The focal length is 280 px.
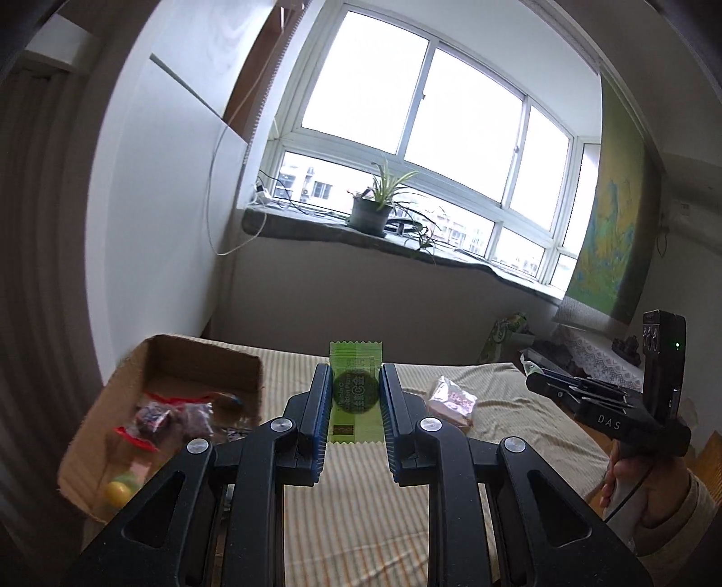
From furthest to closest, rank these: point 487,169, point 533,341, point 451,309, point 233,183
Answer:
point 487,169, point 533,341, point 451,309, point 233,183

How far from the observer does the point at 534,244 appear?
197.6 cm

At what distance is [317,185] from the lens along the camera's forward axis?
1.496 meters

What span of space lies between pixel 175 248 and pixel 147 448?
0.313 metres

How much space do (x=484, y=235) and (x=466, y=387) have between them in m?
1.658

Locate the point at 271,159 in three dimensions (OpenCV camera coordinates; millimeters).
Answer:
(-460, -772, 1334)

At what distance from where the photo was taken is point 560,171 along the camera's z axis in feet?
5.749

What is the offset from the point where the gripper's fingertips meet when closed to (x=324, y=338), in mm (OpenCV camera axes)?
(-106, 96, 809)

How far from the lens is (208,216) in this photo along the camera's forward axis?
20.56 inches

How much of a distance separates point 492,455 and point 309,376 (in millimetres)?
391

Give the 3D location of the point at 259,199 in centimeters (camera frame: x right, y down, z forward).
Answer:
(-37.7, -39.3, 99.4)

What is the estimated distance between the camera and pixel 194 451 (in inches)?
2.38

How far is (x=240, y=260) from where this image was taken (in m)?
0.796

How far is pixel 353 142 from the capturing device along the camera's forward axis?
1.421 meters

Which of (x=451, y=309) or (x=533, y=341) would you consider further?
(x=533, y=341)

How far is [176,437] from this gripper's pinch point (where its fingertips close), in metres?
0.251

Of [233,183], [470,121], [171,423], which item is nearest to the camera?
[171,423]

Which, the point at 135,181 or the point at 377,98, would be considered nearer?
the point at 135,181

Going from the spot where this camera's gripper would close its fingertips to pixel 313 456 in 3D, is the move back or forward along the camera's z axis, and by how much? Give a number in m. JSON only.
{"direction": "back", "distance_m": 0.060}

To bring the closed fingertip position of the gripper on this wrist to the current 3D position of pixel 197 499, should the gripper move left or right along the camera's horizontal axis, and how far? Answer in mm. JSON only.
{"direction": "left", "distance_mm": 37}

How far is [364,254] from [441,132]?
4.102 ft

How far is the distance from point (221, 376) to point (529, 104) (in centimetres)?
257.5

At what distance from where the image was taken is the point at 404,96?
1.367 meters

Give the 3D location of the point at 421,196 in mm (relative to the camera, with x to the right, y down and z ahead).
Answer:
(418, -661, 1657)

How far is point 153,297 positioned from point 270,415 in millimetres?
238

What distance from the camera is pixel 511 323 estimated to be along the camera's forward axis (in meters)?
1.052

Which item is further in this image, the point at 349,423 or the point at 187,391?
the point at 187,391
